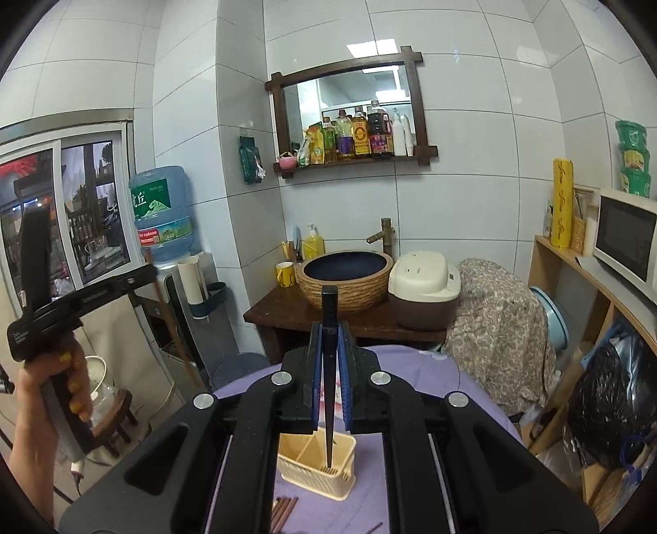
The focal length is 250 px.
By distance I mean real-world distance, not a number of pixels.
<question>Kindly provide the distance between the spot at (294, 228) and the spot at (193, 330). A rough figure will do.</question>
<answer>72 cm</answer>
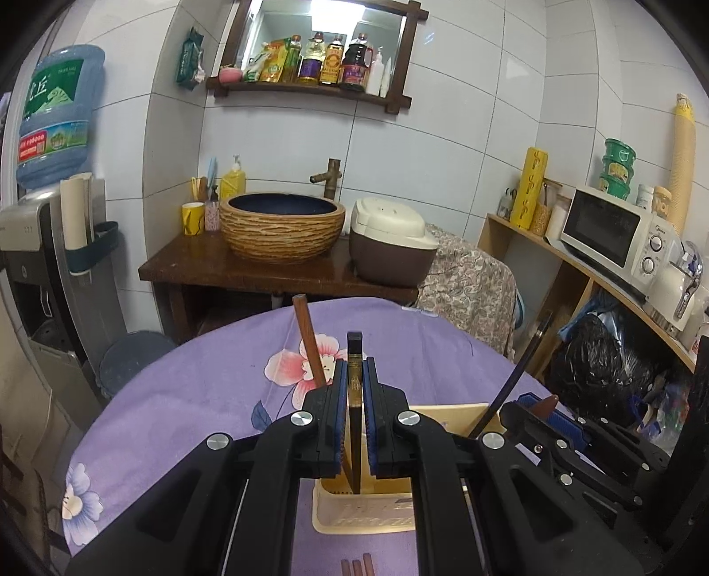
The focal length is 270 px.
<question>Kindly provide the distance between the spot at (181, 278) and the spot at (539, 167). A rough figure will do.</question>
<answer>133 cm</answer>
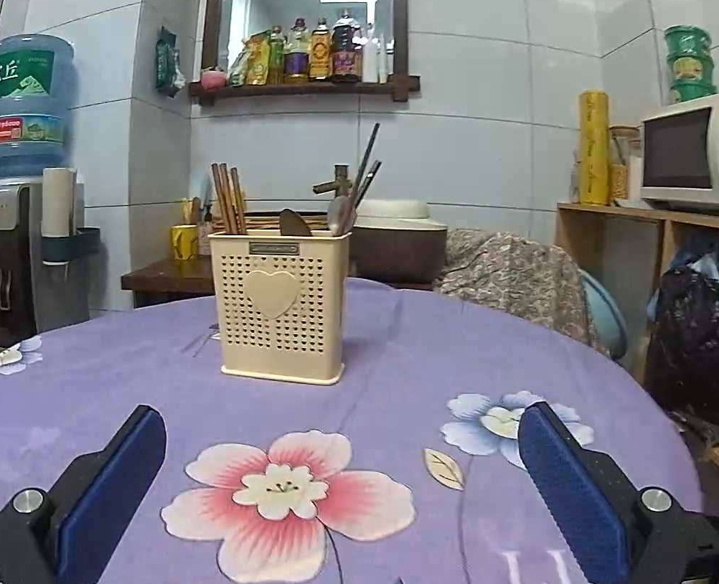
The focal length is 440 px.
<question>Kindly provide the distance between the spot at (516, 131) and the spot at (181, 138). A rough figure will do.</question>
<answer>114 cm</answer>
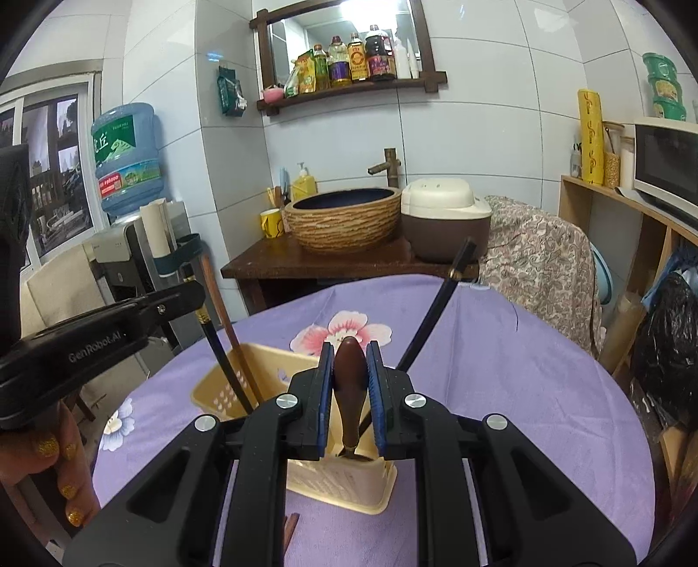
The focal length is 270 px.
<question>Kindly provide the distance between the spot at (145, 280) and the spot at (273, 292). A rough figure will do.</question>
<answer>46 cm</answer>
